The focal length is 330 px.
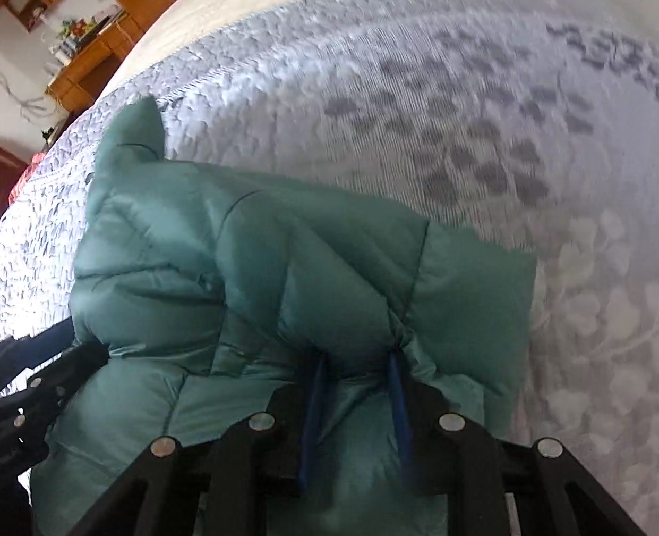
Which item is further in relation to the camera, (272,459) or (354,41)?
(354,41)

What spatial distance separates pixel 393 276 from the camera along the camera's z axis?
0.383 feet

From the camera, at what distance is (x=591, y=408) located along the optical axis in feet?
0.368

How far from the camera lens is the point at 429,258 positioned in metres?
0.118

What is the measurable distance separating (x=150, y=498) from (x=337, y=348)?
0.078 meters

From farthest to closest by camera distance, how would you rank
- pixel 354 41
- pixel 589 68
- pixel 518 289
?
pixel 354 41, pixel 589 68, pixel 518 289

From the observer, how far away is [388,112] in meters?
0.211

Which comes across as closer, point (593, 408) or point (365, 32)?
point (593, 408)

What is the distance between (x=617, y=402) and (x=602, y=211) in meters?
0.110

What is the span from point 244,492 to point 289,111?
0.254 meters

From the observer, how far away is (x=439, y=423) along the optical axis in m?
0.072

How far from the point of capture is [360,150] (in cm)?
20.5

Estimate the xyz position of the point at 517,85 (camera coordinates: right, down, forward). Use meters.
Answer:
(0.139, -0.143, 0.191)

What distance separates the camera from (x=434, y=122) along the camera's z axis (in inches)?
7.77

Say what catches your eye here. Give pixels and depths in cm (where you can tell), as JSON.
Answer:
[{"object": "grey-and-white leaf-patterned quilt", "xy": [597, 281], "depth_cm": 13.2}, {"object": "jacket", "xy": [252, 275]}]

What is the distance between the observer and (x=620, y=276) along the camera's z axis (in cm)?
12.8

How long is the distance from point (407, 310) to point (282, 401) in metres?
0.056

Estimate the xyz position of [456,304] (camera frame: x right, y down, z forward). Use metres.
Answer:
(0.046, 0.013, 0.113)
